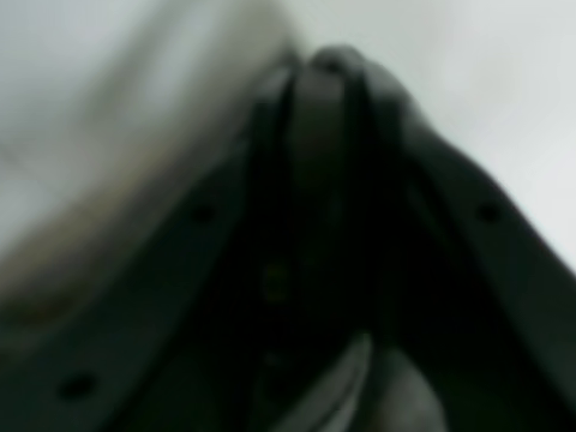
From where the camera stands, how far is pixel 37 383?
6.3cm

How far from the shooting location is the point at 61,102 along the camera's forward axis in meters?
0.20

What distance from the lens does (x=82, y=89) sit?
0.20m

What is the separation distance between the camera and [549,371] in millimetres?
59

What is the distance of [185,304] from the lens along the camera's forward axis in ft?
0.24

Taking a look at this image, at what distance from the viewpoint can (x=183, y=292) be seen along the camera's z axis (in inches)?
2.92

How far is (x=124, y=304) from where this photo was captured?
2.86 inches

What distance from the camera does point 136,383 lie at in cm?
6.3
